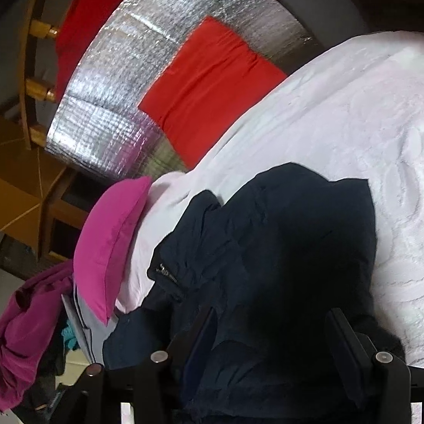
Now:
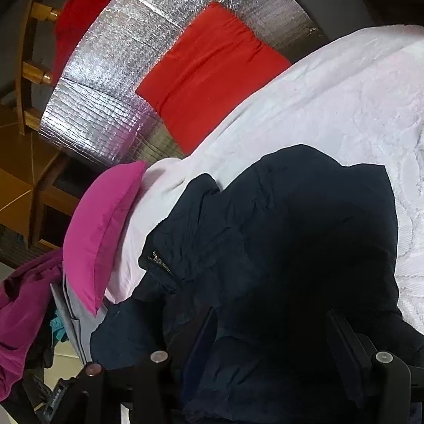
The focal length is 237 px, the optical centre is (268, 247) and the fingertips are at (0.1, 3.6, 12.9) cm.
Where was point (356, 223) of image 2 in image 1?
[337, 236]
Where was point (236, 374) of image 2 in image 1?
[235, 373]
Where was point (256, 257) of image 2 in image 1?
[253, 268]
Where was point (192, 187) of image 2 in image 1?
[195, 202]
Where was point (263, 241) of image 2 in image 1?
[258, 254]
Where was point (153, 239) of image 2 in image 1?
[160, 251]
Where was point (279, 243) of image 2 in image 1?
[271, 255]
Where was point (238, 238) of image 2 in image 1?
[237, 251]
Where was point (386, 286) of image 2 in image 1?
[359, 295]
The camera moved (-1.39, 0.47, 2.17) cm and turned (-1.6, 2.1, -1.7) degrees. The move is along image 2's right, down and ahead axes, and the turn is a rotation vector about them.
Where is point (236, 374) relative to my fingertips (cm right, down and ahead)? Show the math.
In image 1: (235, 373)
Lens distortion: large, but it has little effect on this depth
Without the rotation = (235, 373) rotated by (1.6, -2.1, 1.7) degrees = (223, 364)
Disparity in x = 223 - 236 = -13 px
Pixels from centre = 223 - 268 = -45 px
Depth = (focal length * move right - pixels from centre * move ahead) / disparity = (237 * (-1.39) - (-45) * 2.17) / (-13) = (-329.43 - (-97.65)) / (-13) = -231.78 / (-13) = 17.8 cm
Right of the camera ≈ -2.7 cm
Down from the camera ≈ 10.7 cm
Offset = (right, down, depth) - fingertips = (-2.7, 10.7, 17.8) - (0.1, 3.6, 12.9) = (-2.8, 7.1, 4.9) cm
Would closing now pinch that exact spot? no
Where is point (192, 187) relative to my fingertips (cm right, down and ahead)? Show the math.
In image 1: (195, 202)
Lens distortion: small
Without the rotation = (195, 202) rotated by (1.6, -2.1, 1.7) degrees = (186, 192)
Disparity in x = 186 - 192 = -6 px, too small to triangulate
Depth ≈ 30.7 cm
Right of the camera ≈ -10.4 cm
Down from the camera ≈ -8.3 cm
Offset = (right, down, depth) - fingertips = (-10.4, -8.3, 30.7) - (0.1, 3.6, 12.9) = (-10.5, -11.9, 17.8) cm
Would closing now pinch that exact spot? no
